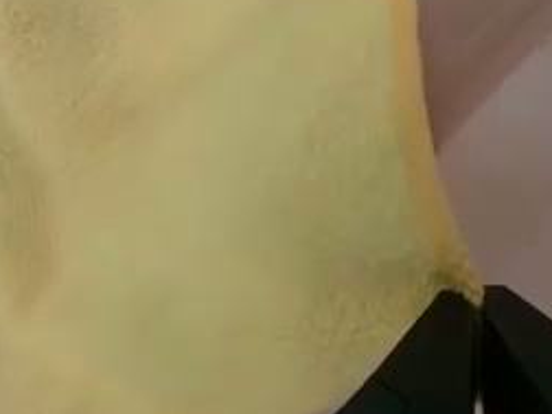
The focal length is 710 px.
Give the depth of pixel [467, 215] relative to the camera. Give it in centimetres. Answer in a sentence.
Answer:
The camera's distance to pixel [467, 215] comes out to 22.7 centimetres.
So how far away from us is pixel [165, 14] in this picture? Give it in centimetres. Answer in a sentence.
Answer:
Relative to the camera, pixel [165, 14] sits at a depth of 21.8 centimetres.
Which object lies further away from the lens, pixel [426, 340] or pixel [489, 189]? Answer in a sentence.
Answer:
Comparing pixel [426, 340] with pixel [489, 189], the object at greater depth is pixel [489, 189].
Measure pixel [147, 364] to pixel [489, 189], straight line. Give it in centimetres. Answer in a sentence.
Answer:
As the crow flies, pixel [147, 364] to pixel [489, 189] is 12.4 centimetres.
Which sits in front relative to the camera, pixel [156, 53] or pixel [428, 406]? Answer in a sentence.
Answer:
Comparing pixel [156, 53] with pixel [428, 406], the nearer to the camera is pixel [428, 406].
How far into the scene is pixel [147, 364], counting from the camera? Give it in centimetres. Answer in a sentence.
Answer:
From the lens, pixel [147, 364] is about 23.8 centimetres away.
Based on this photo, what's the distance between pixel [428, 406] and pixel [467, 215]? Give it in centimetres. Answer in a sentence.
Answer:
The Euclidean distance from pixel [428, 406] to pixel [467, 215] measures 16.8 centimetres.
